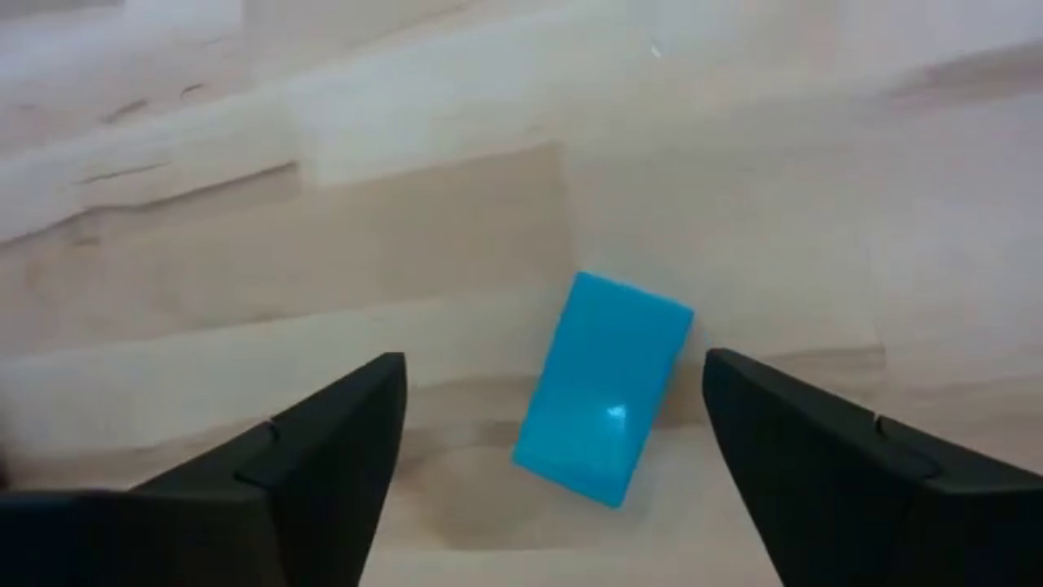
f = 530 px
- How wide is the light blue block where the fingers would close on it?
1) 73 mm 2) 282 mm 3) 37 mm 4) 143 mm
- 3
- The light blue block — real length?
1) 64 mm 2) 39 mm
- 1
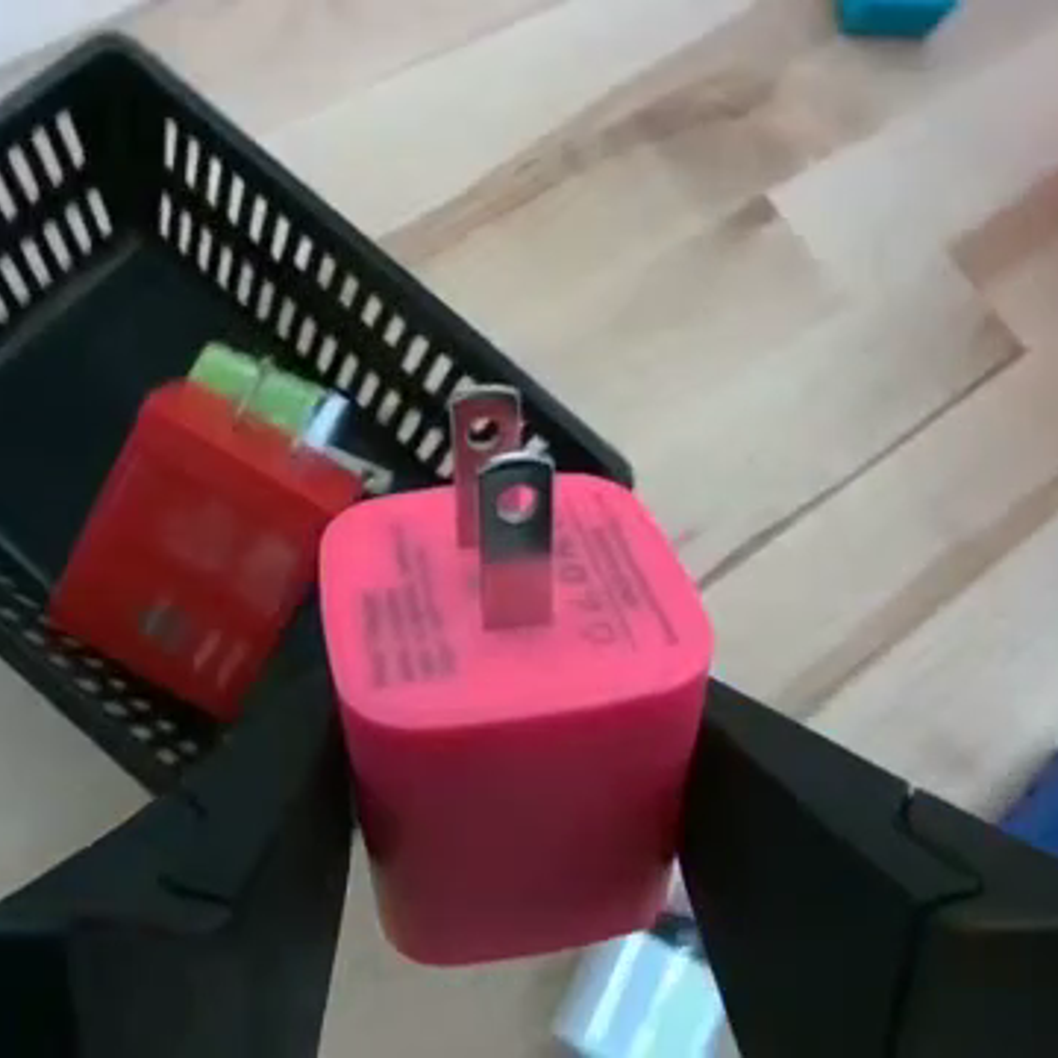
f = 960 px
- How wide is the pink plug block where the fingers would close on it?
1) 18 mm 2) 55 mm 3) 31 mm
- 3
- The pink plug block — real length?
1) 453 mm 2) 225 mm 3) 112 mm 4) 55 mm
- 4
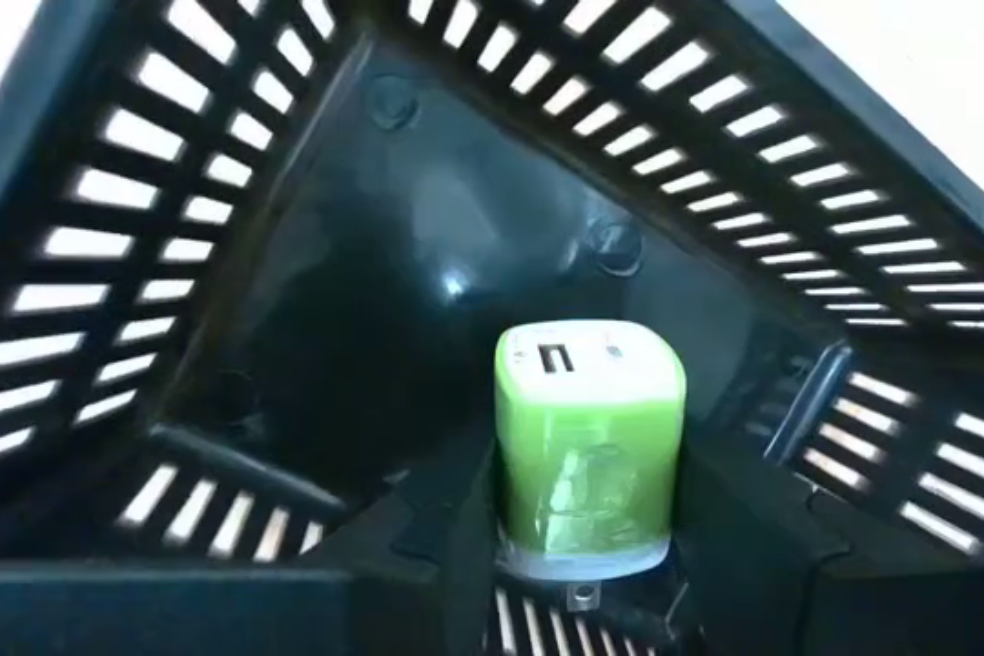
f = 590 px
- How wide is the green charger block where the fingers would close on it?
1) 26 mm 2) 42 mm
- 1
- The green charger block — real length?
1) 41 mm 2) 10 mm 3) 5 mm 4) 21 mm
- 1
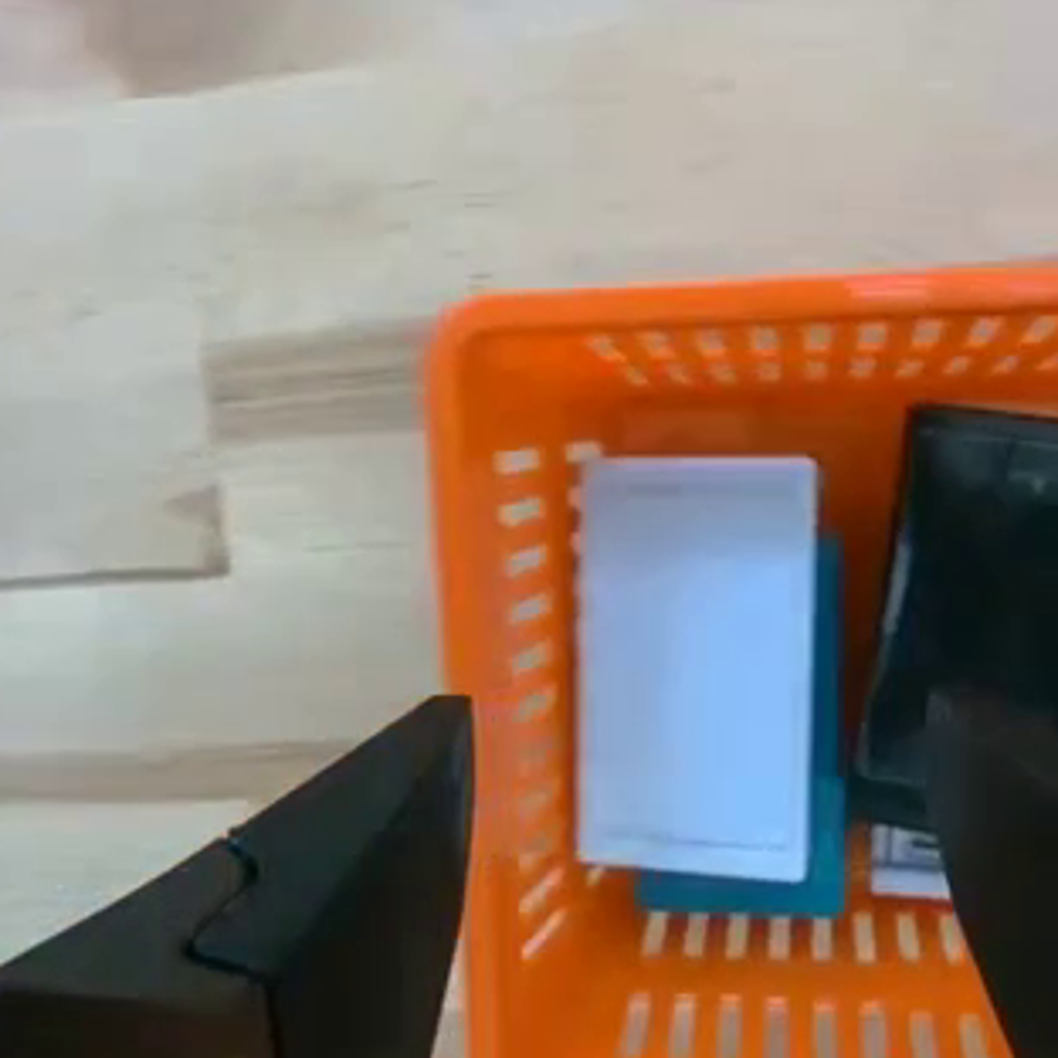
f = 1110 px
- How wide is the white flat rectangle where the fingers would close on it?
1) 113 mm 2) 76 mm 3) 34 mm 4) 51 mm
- 3
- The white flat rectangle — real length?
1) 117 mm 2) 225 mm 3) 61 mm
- 3
